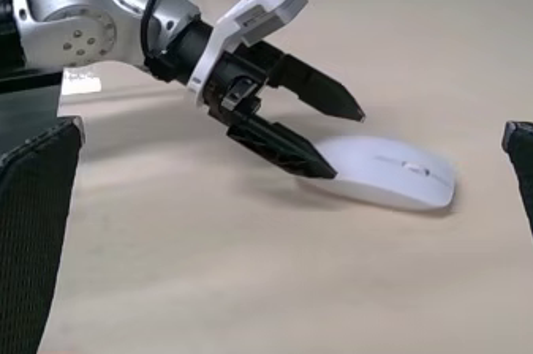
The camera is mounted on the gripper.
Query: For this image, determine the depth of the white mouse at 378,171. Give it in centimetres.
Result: Close to 42.1 centimetres.
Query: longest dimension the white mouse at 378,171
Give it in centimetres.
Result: I make the white mouse at 378,171 about 8.6 centimetres.
